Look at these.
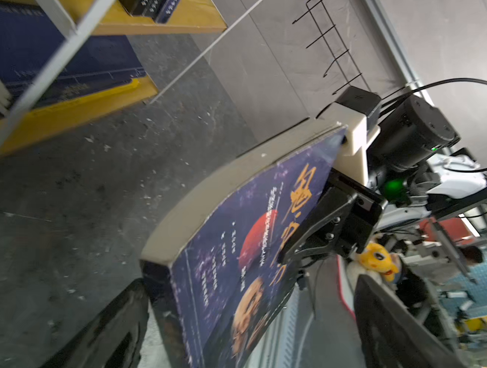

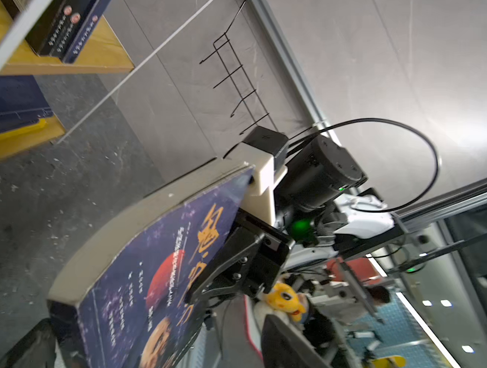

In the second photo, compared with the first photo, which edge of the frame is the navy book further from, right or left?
Right.
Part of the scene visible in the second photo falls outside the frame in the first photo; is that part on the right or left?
Right.
